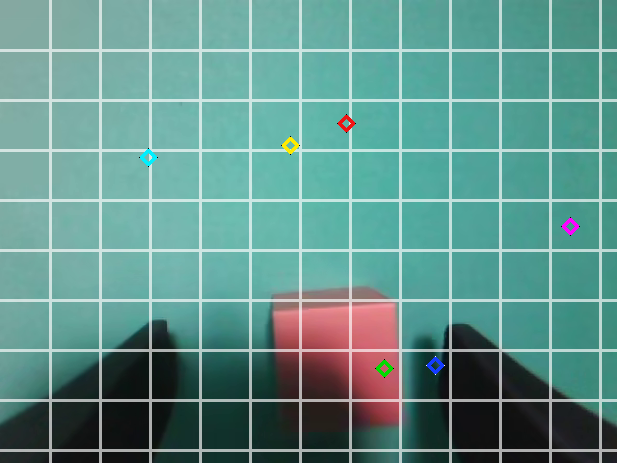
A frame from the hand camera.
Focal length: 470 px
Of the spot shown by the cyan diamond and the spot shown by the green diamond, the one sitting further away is the spot shown by the cyan diamond.
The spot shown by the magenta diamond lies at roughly 15.3 centimeters from the camera.
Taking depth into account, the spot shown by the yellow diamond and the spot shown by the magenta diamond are 9.3 centimeters apart.
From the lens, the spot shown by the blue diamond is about 14.8 centimeters away.
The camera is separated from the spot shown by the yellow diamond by 14.6 centimeters.
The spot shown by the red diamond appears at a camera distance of 14.7 centimeters.
